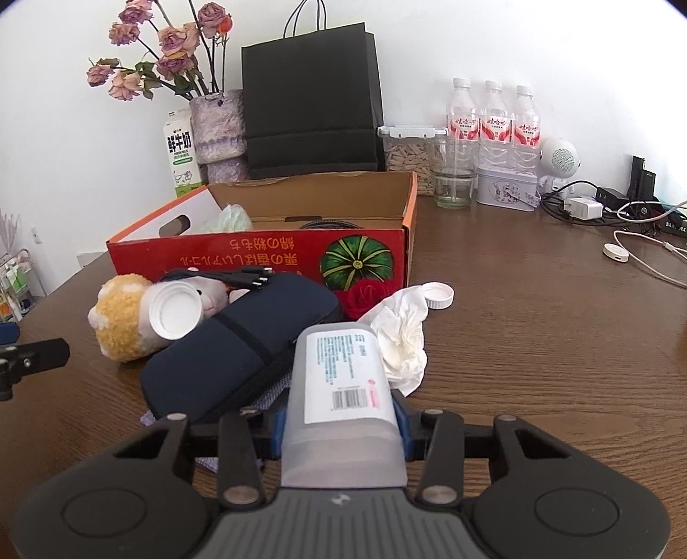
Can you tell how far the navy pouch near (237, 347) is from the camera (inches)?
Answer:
7.4 in.
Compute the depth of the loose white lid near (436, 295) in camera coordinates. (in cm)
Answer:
27.9 cm, roughly.
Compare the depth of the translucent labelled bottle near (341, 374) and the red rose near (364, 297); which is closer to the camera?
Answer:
Looks like the translucent labelled bottle.
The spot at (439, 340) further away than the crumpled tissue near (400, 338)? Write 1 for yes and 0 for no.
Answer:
1
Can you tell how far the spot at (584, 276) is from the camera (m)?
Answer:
Estimated at 0.312 m.
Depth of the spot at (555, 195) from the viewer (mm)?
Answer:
It's roughly 557 mm from the lens.
